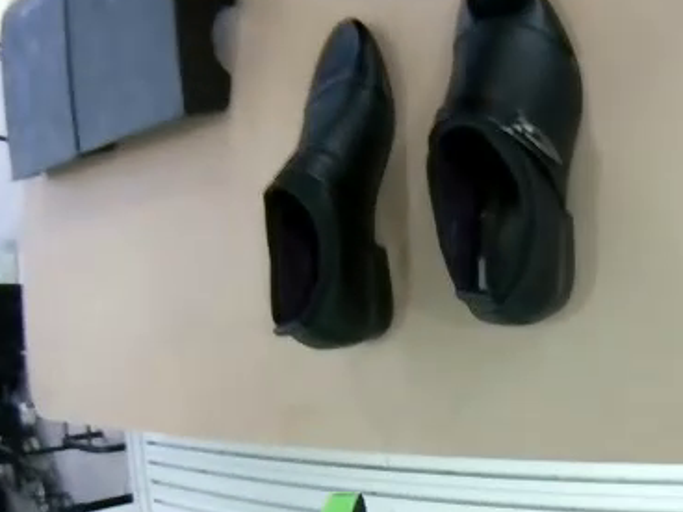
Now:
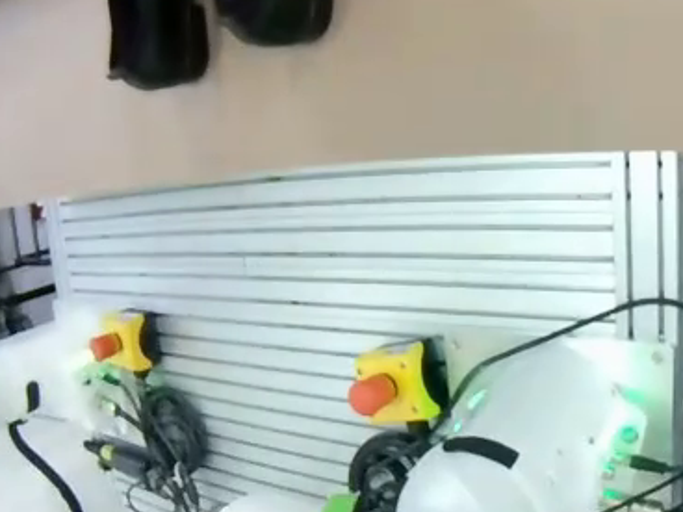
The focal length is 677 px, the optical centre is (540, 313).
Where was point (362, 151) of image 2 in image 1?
[609, 451]
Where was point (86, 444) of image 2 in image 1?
out of view
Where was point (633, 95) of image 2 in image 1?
out of view
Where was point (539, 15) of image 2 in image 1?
out of view
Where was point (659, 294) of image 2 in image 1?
out of view
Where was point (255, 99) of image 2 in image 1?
[458, 373]
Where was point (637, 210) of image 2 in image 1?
out of view
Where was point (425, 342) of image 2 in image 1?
out of view
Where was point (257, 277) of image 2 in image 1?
out of view
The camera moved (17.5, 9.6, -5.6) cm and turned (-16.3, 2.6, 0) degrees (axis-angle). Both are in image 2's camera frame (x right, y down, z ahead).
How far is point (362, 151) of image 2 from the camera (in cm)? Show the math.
Same point in image 1: (609, 451)
Lens distortion: too large to triangulate
Depth by eye ≈ 53.9 cm
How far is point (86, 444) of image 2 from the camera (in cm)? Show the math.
Same point in image 1: out of view, so can't triangulate
Depth by eye ≈ 107.2 cm
